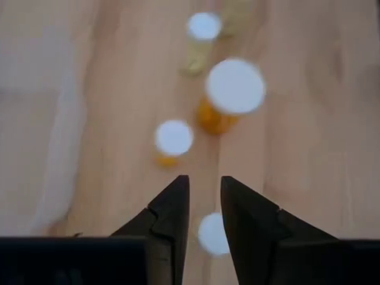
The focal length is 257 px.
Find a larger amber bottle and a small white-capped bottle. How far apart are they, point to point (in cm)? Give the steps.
Larger amber bottle: at (234, 89), depth ≈ 20.0 cm
Small white-capped bottle: at (213, 233), depth ≈ 22.8 cm
Offset across the image ≈ 12.3 cm
Depth offset = 22.8 − 20.0 = 2.8 cm
Straight-line distance = √(offset across the image² + depth offset²) = √(12.3² + 2.8²) = 12.6 cm
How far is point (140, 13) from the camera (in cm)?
27.9
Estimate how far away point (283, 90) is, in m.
0.286
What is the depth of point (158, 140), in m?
0.188
